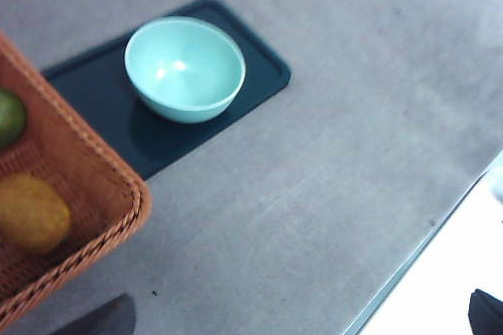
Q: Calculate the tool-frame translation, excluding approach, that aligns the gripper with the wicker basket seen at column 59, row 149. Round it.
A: left 23 cm and down 4 cm
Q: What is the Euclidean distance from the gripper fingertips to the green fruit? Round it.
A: 39 cm
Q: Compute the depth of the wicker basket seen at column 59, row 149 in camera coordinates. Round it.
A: 42 cm
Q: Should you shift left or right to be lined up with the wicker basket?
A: left
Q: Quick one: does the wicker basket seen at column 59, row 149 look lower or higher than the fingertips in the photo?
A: higher
